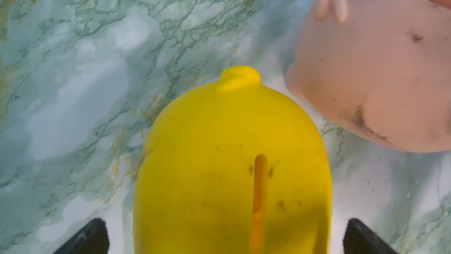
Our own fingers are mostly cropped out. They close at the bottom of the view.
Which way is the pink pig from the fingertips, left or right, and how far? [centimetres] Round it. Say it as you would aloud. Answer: Nine centimetres to the right.
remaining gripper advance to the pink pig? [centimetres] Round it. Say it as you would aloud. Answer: Four centimetres.
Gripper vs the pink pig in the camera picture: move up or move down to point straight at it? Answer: Up.
